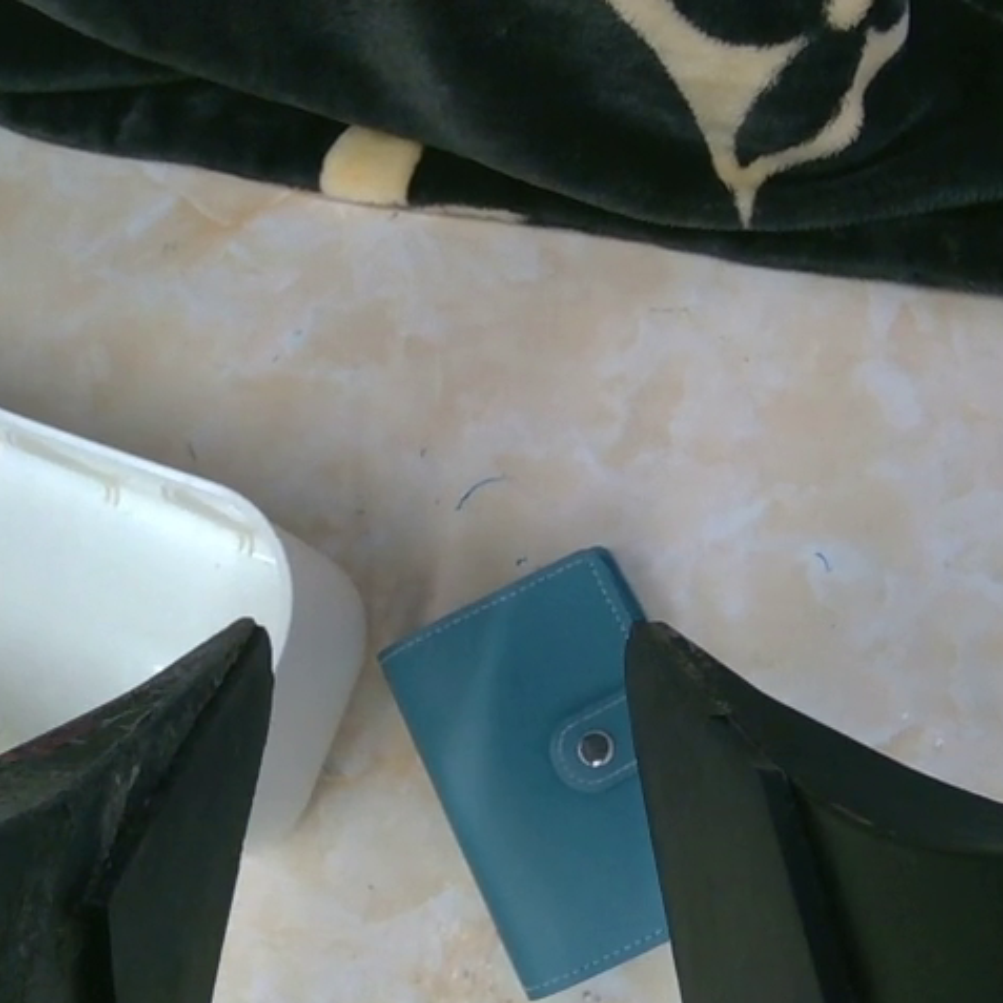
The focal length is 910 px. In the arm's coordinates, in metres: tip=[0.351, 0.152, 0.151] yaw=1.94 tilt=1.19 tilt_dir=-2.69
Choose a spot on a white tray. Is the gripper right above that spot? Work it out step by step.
White tray: at (7, 566)
Spot straight below the gripper: (536, 705)
Error right in the image ≈ -0.190 m
Error up in the image ≈ 0.052 m
Image right, in the arm's axes = (cos(yaw), sin(yaw)) = (cos(1.94), sin(1.94)) = (-0.361, 0.933)
Image up, in the arm's axes = (-sin(yaw), cos(yaw)) = (-0.933, -0.361)
Move = error right × image right + error up × image up = -0.190 × (-0.361, 0.933) + 0.052 × (-0.933, -0.361) = (0.020, -0.196) m
New position = tip + move = (0.351, 0.152) + (0.020, -0.196) = (0.371, -0.044) m
Length of the move = √(0.020² + (-0.196)²) = 0.197 m
Lined up (within 0.02 m)? 0.197 ≥ 0.02, so no
